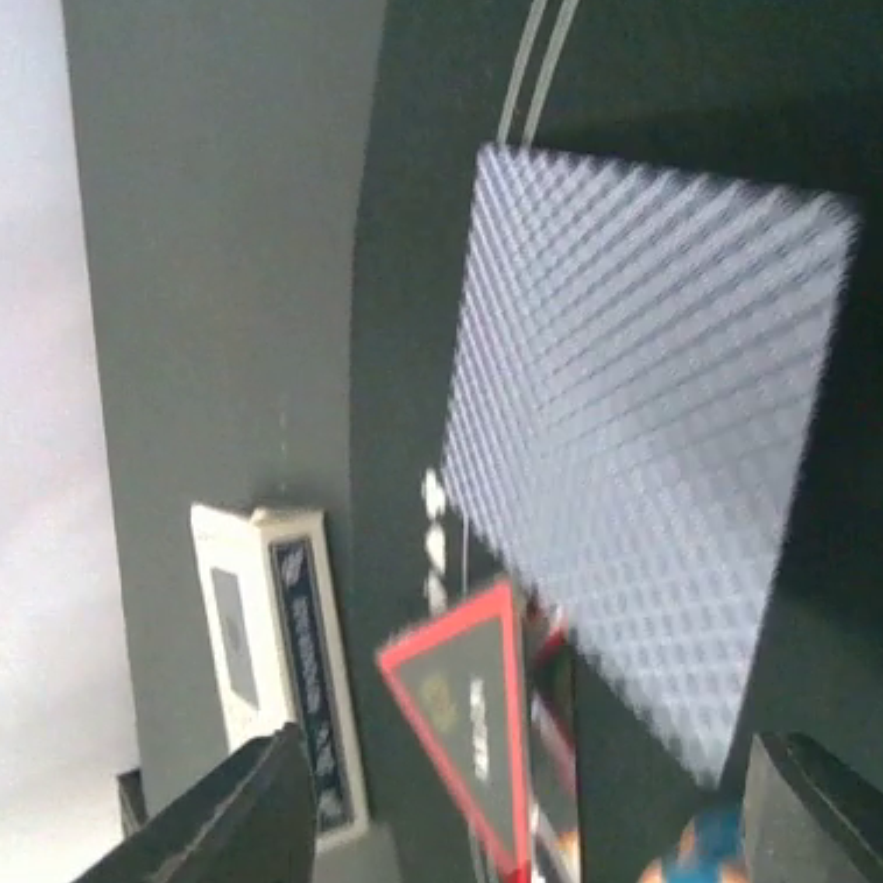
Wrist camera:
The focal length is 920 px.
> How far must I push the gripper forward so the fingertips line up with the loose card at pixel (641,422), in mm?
46
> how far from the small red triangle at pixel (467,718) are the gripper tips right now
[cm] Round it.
7
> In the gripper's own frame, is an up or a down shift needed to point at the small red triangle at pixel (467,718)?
down
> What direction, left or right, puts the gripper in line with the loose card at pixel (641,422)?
right
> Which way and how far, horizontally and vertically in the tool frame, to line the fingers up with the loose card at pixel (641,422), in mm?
right: 16 / up: 21
